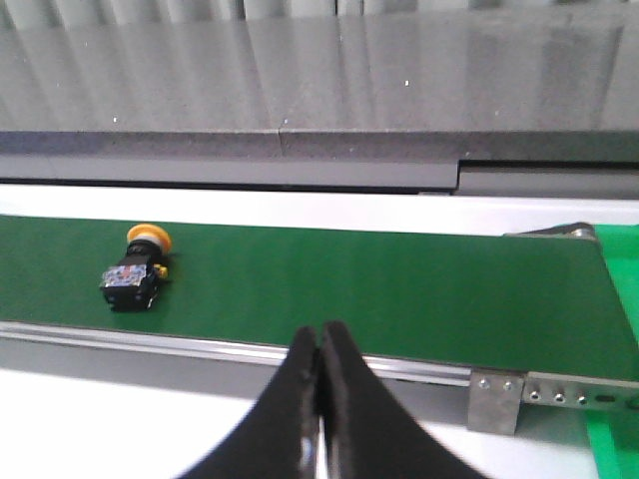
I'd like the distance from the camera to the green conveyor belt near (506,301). approximately 15.0 in
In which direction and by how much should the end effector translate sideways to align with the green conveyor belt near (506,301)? 5.6 in right
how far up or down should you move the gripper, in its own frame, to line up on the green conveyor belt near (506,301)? 4.6 in down
